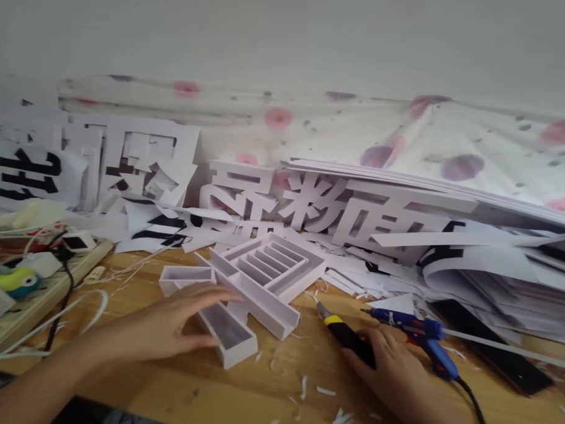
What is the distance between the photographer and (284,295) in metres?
0.325

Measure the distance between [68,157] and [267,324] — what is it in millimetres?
851

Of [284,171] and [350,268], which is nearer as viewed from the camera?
[350,268]

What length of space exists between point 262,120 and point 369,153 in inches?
12.78

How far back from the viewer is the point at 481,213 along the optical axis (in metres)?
0.608

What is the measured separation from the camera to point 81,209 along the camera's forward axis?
639 mm

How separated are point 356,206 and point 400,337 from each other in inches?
13.72

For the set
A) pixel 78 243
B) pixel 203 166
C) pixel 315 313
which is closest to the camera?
pixel 315 313

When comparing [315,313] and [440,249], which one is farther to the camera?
[440,249]

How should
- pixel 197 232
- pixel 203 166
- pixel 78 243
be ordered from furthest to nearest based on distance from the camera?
pixel 203 166 > pixel 197 232 > pixel 78 243

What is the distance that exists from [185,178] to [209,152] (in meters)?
0.147

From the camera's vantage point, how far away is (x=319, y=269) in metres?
0.415

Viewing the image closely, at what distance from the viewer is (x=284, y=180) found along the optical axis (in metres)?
0.646

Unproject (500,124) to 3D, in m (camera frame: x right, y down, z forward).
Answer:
(0.508, -0.270, 0.473)

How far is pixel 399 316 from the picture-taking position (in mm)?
311

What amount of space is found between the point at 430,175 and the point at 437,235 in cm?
24.9

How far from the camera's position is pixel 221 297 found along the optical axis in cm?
23.9

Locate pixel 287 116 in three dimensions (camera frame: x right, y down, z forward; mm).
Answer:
(13, -342, 535)

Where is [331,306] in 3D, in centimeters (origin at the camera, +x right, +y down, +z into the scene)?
(9.6, 24.7, 38.4)

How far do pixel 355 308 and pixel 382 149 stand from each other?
0.518 m

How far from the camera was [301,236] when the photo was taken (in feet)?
2.019

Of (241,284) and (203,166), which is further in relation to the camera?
(203,166)

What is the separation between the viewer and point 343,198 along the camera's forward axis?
580mm
